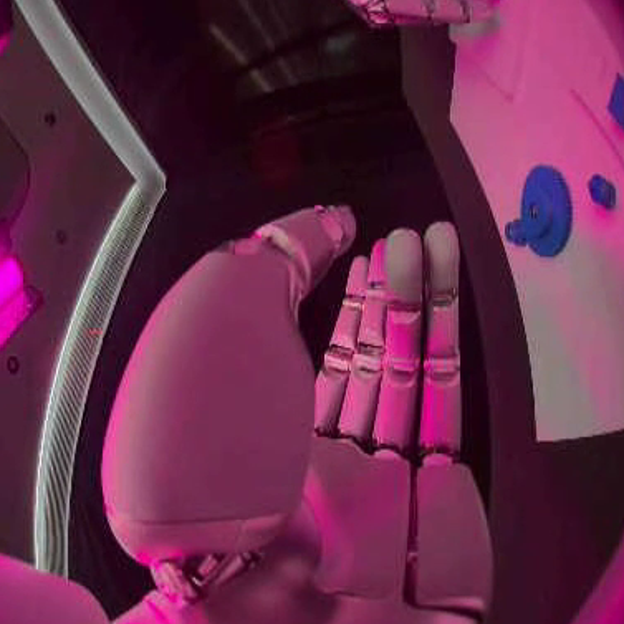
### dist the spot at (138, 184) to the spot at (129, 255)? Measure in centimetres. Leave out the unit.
38.1

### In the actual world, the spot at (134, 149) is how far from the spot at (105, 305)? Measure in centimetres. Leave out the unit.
80.5

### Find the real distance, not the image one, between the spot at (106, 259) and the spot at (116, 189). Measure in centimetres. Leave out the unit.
36.4

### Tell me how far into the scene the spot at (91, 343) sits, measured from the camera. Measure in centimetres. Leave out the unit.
83.2

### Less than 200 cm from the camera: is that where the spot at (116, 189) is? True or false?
true

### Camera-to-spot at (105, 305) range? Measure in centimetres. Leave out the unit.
89.6

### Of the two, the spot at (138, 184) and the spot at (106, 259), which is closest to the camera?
spot at (106, 259)

